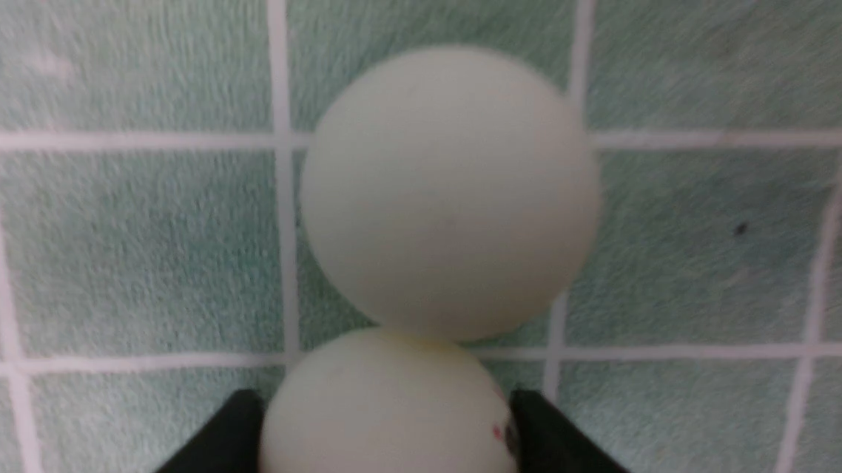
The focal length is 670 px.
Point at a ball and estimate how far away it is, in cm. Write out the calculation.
Position in the image: (448, 187)
Opposite edges: (304, 166), (597, 216)
Span in the image = sqrt((597 - 304)^2 + (216 - 166)^2) = 297 px
Physical span: about 4.3 cm
Depth = focal length * physical span / span in the image = 670 * 4.3 / 297 = 9.7 cm
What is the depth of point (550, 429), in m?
0.098
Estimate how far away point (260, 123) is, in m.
0.112
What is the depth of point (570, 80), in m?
0.112
